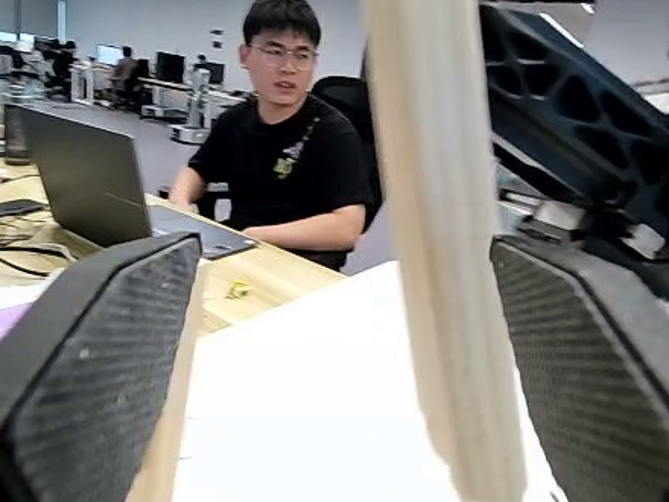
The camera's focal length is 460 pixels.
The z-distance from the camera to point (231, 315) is 0.71m.
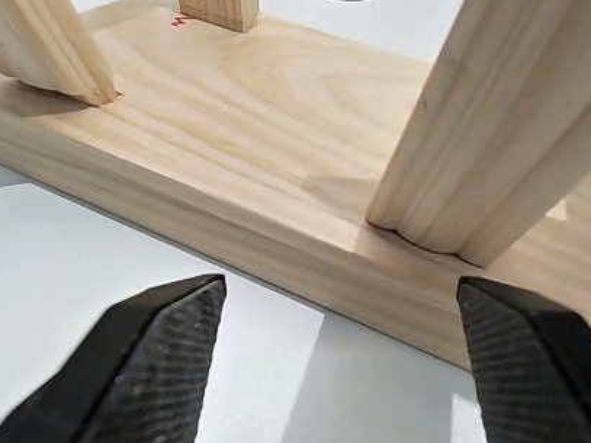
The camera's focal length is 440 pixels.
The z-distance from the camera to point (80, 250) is 0.16m.
